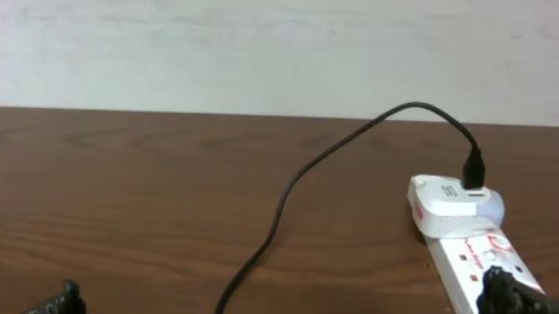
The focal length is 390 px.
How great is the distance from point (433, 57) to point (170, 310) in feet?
1.604

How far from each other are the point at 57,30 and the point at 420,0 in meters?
0.518

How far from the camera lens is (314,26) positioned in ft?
1.838

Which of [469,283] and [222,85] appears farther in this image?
[222,85]

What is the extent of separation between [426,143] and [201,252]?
0.354 m

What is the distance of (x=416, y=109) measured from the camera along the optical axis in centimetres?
61.2

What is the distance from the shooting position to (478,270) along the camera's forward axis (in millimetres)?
297

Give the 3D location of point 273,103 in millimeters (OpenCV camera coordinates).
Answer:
(-10, -82, 615)

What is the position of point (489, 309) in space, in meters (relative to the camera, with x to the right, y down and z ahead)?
(0.050, 0.037, 0.092)

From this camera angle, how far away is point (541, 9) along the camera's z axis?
540 millimetres

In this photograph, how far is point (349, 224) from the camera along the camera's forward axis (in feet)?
1.267

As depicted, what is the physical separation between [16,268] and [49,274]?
0.105 ft

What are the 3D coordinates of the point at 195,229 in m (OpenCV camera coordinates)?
(-0.081, 0.070, 0.375)

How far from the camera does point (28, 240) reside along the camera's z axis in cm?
35.7

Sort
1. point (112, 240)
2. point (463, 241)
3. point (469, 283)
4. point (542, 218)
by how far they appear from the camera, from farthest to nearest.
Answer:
point (542, 218)
point (112, 240)
point (463, 241)
point (469, 283)

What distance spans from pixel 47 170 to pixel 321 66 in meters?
0.391

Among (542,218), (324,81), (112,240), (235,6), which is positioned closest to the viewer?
(112,240)

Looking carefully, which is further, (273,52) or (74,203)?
(273,52)

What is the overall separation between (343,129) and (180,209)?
283 mm

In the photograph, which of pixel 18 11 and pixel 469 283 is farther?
pixel 18 11

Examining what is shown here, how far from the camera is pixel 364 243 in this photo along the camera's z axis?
1.190 feet

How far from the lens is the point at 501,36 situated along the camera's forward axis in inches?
21.95

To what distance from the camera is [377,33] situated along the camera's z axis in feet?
1.841
